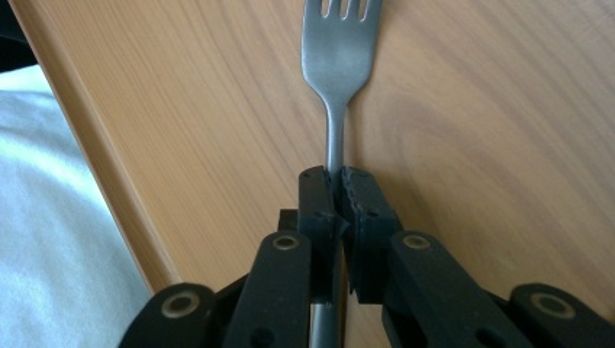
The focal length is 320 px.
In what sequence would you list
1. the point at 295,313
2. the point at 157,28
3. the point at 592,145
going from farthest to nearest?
the point at 157,28 > the point at 592,145 > the point at 295,313

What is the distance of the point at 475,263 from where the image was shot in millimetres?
97

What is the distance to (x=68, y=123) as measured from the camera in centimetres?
17.0

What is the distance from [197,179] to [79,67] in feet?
0.35

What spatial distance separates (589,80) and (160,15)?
0.533ft

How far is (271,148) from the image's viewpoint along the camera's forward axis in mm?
126

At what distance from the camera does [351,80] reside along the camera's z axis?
0.10m

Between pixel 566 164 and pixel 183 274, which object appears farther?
pixel 183 274

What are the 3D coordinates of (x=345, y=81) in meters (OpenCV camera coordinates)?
(0.011, -0.027, 0.092)

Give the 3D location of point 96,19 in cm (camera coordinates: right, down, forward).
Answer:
(-11.2, -8.2, 16.6)

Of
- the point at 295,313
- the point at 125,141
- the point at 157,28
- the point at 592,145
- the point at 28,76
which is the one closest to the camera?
the point at 295,313

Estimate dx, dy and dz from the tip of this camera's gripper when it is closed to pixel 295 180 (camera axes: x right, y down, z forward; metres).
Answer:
(-0.013, -0.004, 0.011)

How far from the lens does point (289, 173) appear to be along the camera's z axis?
0.406 ft

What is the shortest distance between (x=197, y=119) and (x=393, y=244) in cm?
10.8

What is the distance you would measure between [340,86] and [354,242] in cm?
4.6

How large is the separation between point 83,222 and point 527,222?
19.4cm

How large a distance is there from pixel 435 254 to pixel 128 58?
0.549 ft

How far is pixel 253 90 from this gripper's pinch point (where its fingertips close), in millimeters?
52

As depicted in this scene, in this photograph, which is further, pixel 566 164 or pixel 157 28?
pixel 157 28

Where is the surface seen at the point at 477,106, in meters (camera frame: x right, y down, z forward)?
(0.050, -0.020, 0.092)

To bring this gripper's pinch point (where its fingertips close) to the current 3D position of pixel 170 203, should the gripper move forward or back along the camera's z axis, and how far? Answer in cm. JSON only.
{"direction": "forward", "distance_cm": 4.5}

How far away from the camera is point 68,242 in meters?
0.16

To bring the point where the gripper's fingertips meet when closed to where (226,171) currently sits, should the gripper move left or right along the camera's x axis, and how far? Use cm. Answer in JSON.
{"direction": "left", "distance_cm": 4.4}

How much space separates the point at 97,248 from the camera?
161mm

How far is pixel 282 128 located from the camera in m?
0.12

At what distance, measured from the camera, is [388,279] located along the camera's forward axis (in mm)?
74

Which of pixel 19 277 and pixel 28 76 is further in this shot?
pixel 28 76
